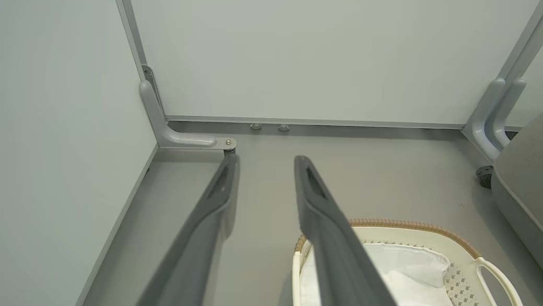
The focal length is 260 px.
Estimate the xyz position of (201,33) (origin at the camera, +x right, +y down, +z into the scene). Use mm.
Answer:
(-181, -309, 663)

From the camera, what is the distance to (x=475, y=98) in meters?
0.77

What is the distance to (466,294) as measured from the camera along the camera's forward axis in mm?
405

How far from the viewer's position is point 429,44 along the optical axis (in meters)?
0.68

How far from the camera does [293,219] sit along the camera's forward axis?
0.63 meters

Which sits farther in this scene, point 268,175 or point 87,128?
point 268,175

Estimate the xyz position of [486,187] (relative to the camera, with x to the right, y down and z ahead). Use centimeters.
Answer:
(62.4, 10.0, 73.2)

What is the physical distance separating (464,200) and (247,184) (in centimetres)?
59.6

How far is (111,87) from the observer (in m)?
0.48

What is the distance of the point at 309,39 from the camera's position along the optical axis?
67.0cm

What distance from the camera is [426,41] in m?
0.67

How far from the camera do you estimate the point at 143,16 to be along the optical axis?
25.00 inches

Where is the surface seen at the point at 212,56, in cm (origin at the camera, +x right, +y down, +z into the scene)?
(-15.9, -26.4, 69.9)

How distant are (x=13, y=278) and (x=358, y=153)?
83.2cm

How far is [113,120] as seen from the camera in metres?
0.49

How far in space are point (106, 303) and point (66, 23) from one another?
49.8cm

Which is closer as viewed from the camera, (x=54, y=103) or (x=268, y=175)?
(x=54, y=103)

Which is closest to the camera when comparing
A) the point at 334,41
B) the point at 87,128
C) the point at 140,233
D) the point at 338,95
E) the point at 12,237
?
the point at 12,237

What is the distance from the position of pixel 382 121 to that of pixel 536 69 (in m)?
0.43

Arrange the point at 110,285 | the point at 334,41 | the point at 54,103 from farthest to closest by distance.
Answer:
the point at 334,41
the point at 110,285
the point at 54,103

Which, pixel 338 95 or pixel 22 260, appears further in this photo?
pixel 338 95

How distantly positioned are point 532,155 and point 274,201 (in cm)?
56.7

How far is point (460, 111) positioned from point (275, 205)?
65.1 cm
